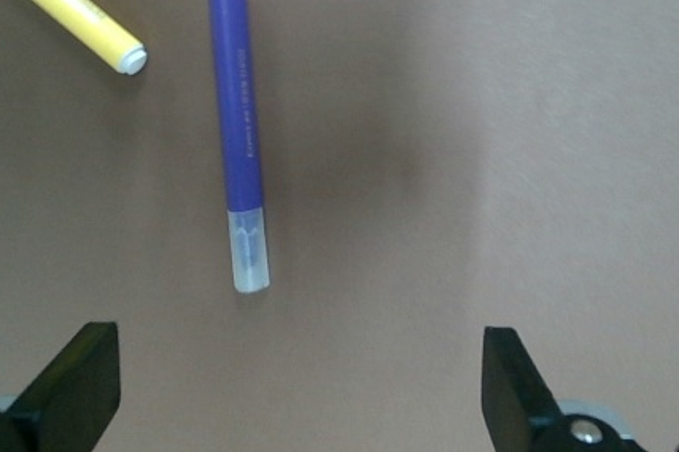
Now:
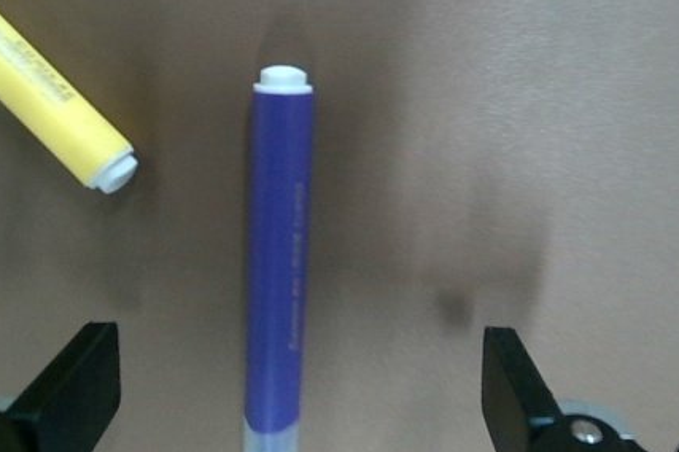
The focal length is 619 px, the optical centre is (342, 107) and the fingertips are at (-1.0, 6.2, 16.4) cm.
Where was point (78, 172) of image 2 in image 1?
[111, 63]
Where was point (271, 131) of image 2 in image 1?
[219, 17]
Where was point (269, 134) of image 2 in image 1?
[219, 20]
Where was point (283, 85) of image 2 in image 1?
out of view
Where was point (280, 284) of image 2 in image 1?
[237, 114]
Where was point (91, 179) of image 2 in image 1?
[118, 66]
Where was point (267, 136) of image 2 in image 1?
[218, 21]
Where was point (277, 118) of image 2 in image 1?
[222, 9]
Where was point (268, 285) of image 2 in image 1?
[230, 117]
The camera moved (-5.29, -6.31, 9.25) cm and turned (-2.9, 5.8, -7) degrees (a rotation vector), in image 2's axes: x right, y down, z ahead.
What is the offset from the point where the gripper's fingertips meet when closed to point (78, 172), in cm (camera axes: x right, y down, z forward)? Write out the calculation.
In image 1: (111, 63)
Lens distortion: small
Without the rotation = (111, 63) rotated by (2.9, -5.8, 7) degrees = (45, -5)
Shift in y = -5 - 172 = -177 px
Pixels from centre = -5 - 107 = -112 px
Depth = (focal length * move down - pixels from centre * move ahead) / shift = (619 * (-6.31) - (-112) * 9.25) / (-177) = (-3905.89 - (-1036)) / (-177) = -2869.89 / (-177) = 16.2 cm
Right of the camera = (x - centre x) * depth / focal length = (78 - 342) * 16.2 / 619 = -6.9 cm
Down from the camera = (y - centre y) * depth / focal length = (172 - 107) * 16.2 / 619 = 1.7 cm
From the fingertips = (right, down, depth) - fingertips = (-6.9, 1.7, 16.2) - (-1.0, 6.2, 16.4) = (-5.9, -4.5, -0.2) cm
Between the fingers? no
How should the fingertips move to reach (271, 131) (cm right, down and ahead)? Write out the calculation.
In image 1: (219, 17)
Lens distortion: small
Without the rotation = (219, 17) rotated by (2.9, -5.8, 7) degrees = (165, -37)
Shift in y = -37 - 131 = -168 px
Pixels from centre = -37 - 107 = -144 px
Depth = (focal length * move down - pixels from centre * move ahead) / shift = (619 * (-6.31) - (-144) * 9.25) / (-168) = (-3905.89 - (-1332)) / (-168) = -2573.89 / (-168) = 15.3 cm
Right of the camera = (x - centre x) * depth / focal length = (271 - 342) * 15.3 / 619 = -1.8 cm
Down from the camera = (y - centre y) * depth / focal length = (131 - 107) * 15.3 / 619 = 0.6 cm
From the fingertips = (right, down, depth) - fingertips = (-1.8, 0.6, 15.3) - (-1.0, 6.2, 16.4) = (-0.8, -5.6, -1.1) cm
Between the fingers? no
